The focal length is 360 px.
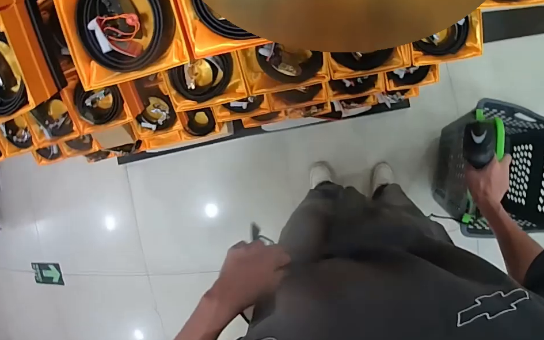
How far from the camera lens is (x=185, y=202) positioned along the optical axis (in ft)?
5.356

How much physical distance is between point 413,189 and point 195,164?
97.0 cm

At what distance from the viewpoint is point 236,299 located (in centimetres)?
45.2

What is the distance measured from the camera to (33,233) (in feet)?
6.369

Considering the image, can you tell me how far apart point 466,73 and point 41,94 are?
1595mm

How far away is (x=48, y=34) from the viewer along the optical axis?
429mm

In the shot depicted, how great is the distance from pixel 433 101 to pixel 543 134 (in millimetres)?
547

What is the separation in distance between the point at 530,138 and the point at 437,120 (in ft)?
1.472

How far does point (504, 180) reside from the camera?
602mm

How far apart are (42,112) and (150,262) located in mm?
1195

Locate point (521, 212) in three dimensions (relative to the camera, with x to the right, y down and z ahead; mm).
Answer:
(1002, 207, 1170)

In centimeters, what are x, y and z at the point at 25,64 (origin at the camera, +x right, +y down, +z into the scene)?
(-34.4, -13.3, 38.9)

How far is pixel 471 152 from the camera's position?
24.47 inches

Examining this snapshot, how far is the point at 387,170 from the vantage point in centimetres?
149.7

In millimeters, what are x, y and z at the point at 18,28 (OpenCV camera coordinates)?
(-358, -182, 371)

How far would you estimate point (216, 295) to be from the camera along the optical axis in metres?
0.451

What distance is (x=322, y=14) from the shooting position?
0.389 metres
